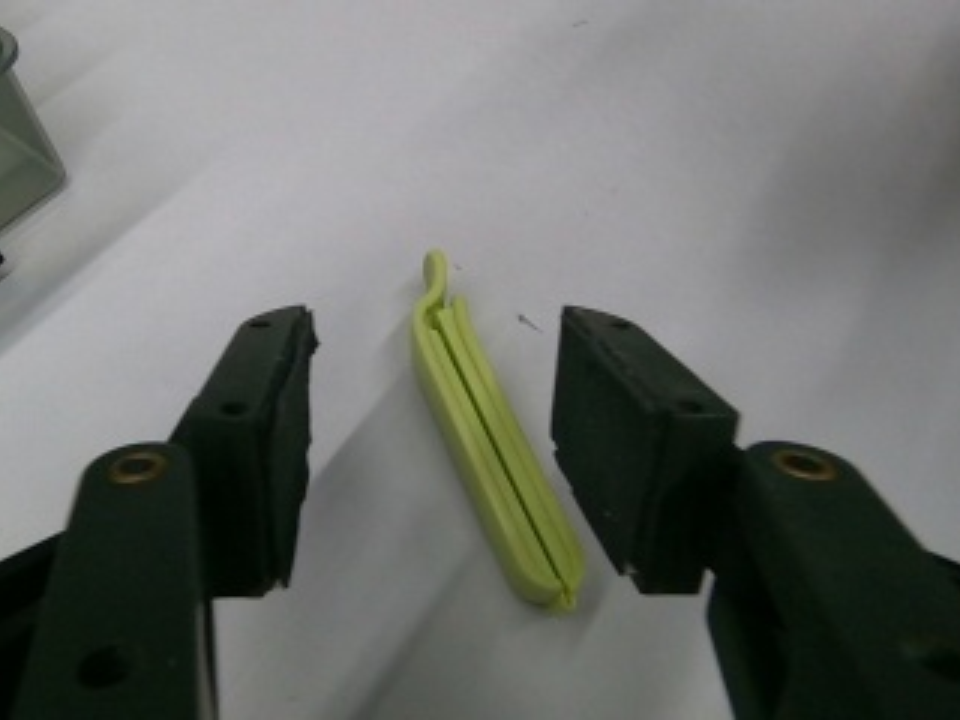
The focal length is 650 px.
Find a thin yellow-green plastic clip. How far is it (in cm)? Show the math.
Pixel: (517, 508)
Opposite edges: (423, 299), (566, 610)
Span in the image = √((566 - 423)² + (610 - 299)²) = 342 px
Physical span ≈ 5.7 cm
Distance from the camera = focal length × physical span / span in the image = 650 × 5.7 / 342 = 10.8 cm
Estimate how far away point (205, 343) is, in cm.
12.9
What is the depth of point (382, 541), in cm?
11.1
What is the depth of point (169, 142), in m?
0.154
